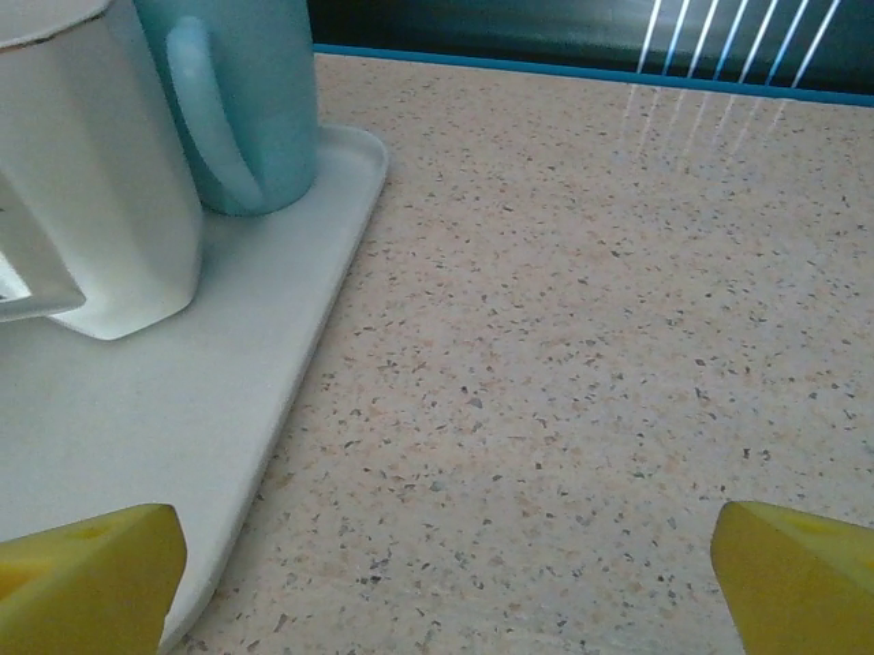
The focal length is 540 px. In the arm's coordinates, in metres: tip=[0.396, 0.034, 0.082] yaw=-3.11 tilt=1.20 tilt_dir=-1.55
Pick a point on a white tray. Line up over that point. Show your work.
White tray: pixel (165, 415)
Going straight down, the gripper lands at: (440, 634)
Offset right in the picture ≈ -0.097 m
Offset up in the picture ≈ 0.067 m
Picture right, in the arm's axes = (cos(yaw), sin(yaw)) = (cos(-3.11), sin(-3.11)) = (-1.000, -0.032)
Picture up, in the arm's axes = (-sin(yaw), cos(yaw)) = (0.032, -1.000)
Move = offset right × picture right + offset up × picture up = -0.097 × (-1.000, -0.032) + 0.067 × (0.032, -1.000) = (0.099, -0.064) m
Goal = tip + move = (0.396, 0.034) + (0.099, -0.064) = (0.495, -0.030) m
Distance to move = √(0.099² + (-0.064)²) = 0.118 m
Lined up to begin with (within 0.02 m)? 0.118 ≥ 0.02, so no
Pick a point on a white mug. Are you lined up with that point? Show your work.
White mug: pixel (101, 214)
Going straight down, the gripper lands at: (440, 634)
Offset right in the picture ≈ -0.105 m
Offset up in the picture ≈ 0.099 m
Picture right, in the arm's axes = (cos(yaw), sin(yaw)) = (cos(-3.11), sin(-3.11)) = (-1.000, -0.032)
Picture up, in the arm's axes = (-sin(yaw), cos(yaw)) = (0.032, -1.000)
Move = offset right × picture right + offset up × picture up = -0.105 × (-1.000, -0.032) + 0.099 × (0.032, -1.000) = (0.108, -0.096) m
Goal = tip + move = (0.396, 0.034) + (0.108, -0.096) = (0.504, -0.062) m
Distance to move = √(0.108² + (-0.096)²) = 0.144 m
Lined up (within 0.02 m)? 0.144 ≥ 0.02, so no
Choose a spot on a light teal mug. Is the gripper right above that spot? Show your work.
Light teal mug: pixel (232, 57)
Going straight down, the gripper lands at: (440, 634)
Offset right in the picture ≈ -0.078 m
Offset up in the picture ≈ 0.169 m
Picture right, in the arm's axes = (cos(yaw), sin(yaw)) = (cos(-3.11), sin(-3.11)) = (-1.000, -0.032)
Picture up, in the arm's axes = (-sin(yaw), cos(yaw)) = (0.032, -1.000)
Move = offset right × picture right + offset up × picture up = -0.078 × (-1.000, -0.032) + 0.169 × (0.032, -1.000) = (0.083, -0.167) m
Goal = tip + move = (0.396, 0.034) + (0.083, -0.167) = (0.479, -0.133) m
Distance to move = √(0.083² + (-0.167)²) = 0.186 m
Lined up (within 0.02 m)? 0.186 ≥ 0.02, so no
